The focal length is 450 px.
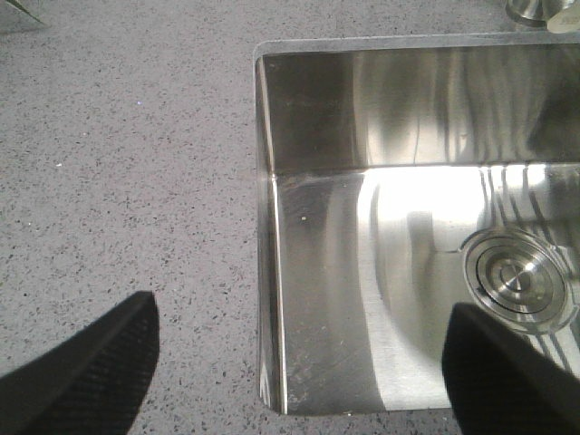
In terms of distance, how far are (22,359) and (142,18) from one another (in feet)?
1.129

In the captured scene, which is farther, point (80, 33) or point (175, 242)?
point (80, 33)

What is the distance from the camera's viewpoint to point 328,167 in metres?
0.606

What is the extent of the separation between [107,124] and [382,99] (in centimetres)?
29.4

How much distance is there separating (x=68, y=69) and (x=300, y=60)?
0.221m

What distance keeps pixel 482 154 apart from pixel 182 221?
1.469ft

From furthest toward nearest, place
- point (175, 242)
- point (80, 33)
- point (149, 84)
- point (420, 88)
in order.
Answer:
1. point (420, 88)
2. point (80, 33)
3. point (149, 84)
4. point (175, 242)

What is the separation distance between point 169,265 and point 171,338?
0.050 metres

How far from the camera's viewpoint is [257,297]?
11.49 inches

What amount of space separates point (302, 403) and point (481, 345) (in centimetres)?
37.2

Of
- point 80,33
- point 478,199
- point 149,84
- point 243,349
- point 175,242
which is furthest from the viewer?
point 478,199

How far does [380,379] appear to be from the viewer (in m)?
0.442

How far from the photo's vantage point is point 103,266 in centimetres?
30.1

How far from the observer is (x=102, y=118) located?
382 mm

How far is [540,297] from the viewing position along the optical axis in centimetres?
51.6

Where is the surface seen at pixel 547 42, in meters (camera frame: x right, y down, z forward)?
(0.268, -0.157, 0.449)

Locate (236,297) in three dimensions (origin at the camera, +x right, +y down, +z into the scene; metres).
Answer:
(-0.028, 0.064, 0.288)

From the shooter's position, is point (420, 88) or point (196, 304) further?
point (420, 88)

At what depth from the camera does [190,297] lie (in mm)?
289

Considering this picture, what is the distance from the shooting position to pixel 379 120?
1.779ft

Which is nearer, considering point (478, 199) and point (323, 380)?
point (323, 380)

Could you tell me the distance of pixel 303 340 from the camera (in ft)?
1.547

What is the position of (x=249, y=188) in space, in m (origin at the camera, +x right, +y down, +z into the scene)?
(-0.023, -0.007, 0.339)
